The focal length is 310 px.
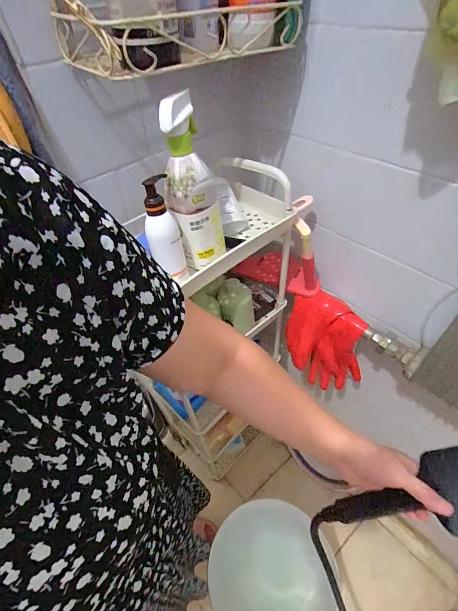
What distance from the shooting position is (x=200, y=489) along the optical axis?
2.276ft

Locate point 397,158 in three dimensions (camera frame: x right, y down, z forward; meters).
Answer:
(0.252, -0.218, 0.493)

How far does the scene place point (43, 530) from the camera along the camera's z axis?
18.0 centimetres

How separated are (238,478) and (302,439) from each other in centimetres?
91.7

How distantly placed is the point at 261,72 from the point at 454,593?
142.2 centimetres

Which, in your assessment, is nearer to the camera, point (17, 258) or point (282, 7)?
point (17, 258)

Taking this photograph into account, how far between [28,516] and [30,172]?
7.79 inches

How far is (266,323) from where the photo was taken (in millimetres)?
751

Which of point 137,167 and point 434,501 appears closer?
point 434,501

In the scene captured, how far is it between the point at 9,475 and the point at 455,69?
1.710ft

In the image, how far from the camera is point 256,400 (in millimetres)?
358

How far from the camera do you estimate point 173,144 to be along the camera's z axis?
0.407 meters

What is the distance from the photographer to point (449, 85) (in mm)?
362

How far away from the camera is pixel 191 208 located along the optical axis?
1.466ft

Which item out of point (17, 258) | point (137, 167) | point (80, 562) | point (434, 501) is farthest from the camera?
point (137, 167)

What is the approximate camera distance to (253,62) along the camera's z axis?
0.467 meters

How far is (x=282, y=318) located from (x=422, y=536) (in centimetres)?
89.3

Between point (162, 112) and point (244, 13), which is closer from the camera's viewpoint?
point (162, 112)

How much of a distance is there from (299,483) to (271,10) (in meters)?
1.260

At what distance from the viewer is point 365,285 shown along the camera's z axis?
27.30 inches

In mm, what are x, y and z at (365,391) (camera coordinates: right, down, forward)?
(354, 226, 817)

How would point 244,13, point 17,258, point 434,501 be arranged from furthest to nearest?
point 244,13
point 434,501
point 17,258

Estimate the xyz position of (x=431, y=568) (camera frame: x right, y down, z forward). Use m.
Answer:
(0.629, 0.817, 0.943)
